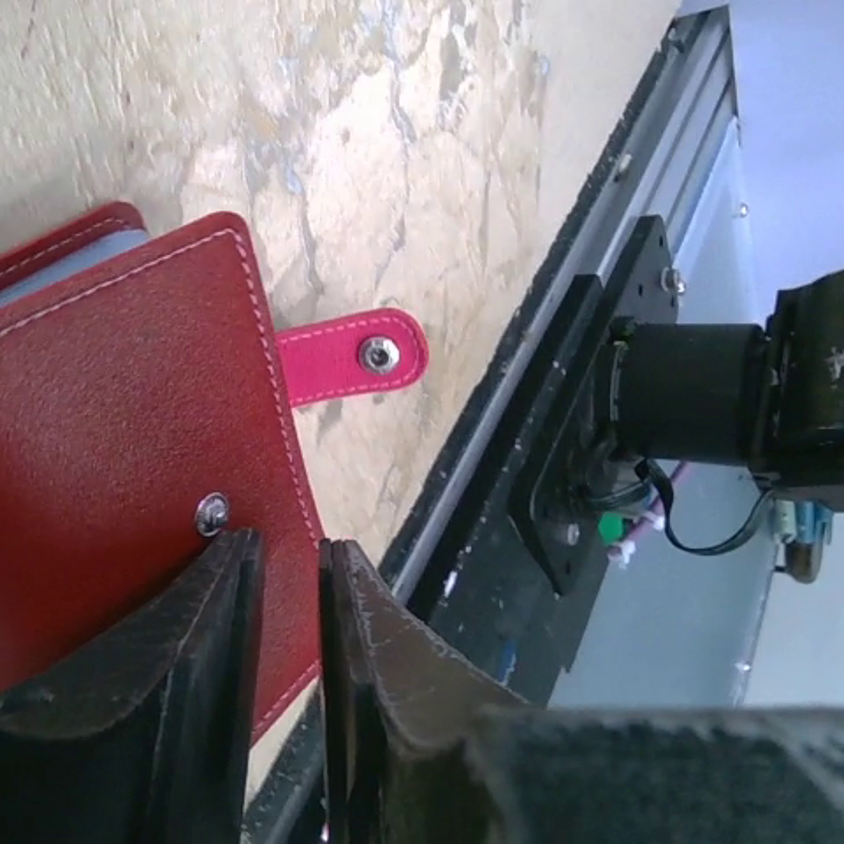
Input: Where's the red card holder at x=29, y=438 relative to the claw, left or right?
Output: left
